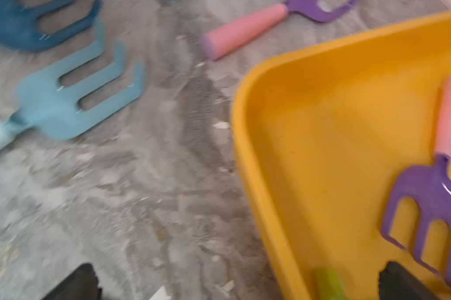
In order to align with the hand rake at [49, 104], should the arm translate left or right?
The side of the gripper that the hand rake at [49, 104] is on is the left.

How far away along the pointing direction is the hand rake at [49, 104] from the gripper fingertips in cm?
Projected onto the approach axis, the distance from the fingertips to the hand rake at [49, 104] comes to 15.4 cm.

